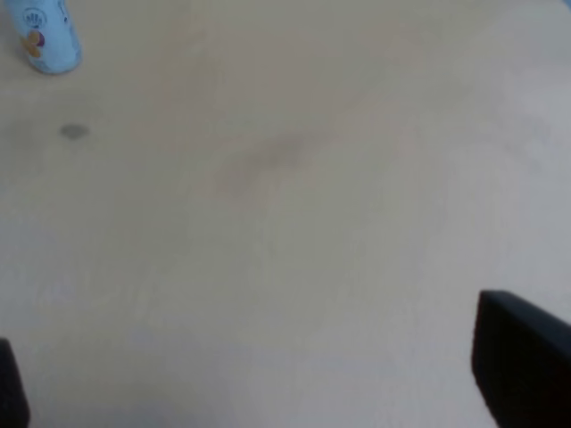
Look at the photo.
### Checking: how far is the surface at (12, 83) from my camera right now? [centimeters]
47.8 cm

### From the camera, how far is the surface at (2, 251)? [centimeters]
39.3 cm

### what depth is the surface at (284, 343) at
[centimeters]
36.5 cm

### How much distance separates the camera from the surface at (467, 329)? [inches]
14.8 in

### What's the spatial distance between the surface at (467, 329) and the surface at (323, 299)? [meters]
0.100 m

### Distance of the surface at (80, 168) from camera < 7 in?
no

